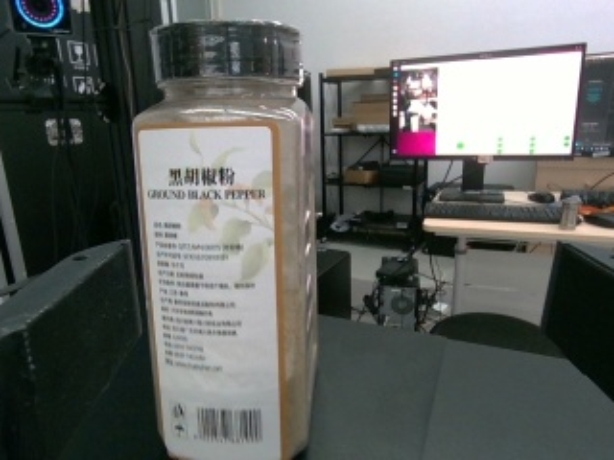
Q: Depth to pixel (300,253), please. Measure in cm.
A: 16.9 centimeters
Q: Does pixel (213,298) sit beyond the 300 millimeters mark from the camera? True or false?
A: false
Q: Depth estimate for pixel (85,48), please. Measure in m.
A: 1.782 meters
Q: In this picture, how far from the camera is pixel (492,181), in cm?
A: 276.8 centimeters
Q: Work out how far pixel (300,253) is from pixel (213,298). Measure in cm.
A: 3.9 centimeters
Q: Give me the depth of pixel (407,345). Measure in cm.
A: 27.7 centimeters
